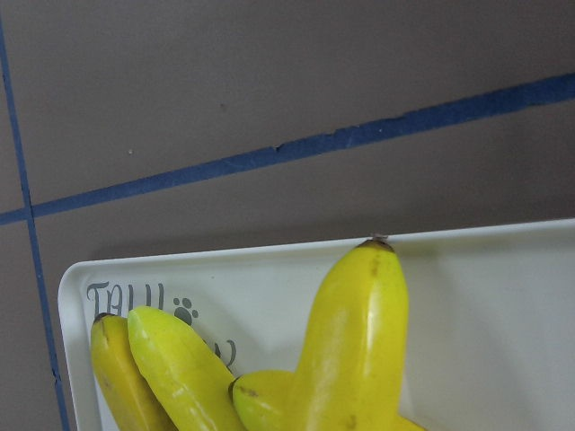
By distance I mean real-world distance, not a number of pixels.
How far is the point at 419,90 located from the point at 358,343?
0.11m

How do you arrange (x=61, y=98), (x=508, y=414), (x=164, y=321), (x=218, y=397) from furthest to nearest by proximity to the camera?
(x=61, y=98), (x=164, y=321), (x=218, y=397), (x=508, y=414)

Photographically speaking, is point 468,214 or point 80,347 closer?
point 468,214

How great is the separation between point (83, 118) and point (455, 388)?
28.8 cm

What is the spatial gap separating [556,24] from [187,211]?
0.671ft

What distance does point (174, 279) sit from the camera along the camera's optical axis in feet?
0.87

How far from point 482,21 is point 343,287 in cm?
12.3

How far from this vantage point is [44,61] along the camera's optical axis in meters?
0.31

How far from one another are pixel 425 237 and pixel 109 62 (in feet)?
0.76

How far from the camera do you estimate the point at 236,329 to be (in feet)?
0.81

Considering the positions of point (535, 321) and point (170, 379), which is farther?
point (170, 379)

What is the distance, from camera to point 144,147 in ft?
0.89

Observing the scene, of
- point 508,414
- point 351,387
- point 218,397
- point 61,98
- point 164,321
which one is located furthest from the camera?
point 61,98

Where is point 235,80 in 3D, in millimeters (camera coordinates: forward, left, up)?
(231, 29, 76)

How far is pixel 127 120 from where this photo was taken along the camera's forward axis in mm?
276

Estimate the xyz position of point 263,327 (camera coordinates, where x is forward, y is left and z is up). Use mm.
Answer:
(236, 14, -62)

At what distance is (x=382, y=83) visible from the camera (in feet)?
0.63

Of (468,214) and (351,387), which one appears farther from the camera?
(468,214)

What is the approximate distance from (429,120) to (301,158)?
6.5cm

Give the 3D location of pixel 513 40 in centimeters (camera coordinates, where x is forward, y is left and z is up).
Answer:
(16.6, -9.0, 7.1)

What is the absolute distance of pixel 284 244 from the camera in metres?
0.22

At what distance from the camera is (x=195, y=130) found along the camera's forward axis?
249 mm

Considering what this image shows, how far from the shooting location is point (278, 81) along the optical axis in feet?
0.72
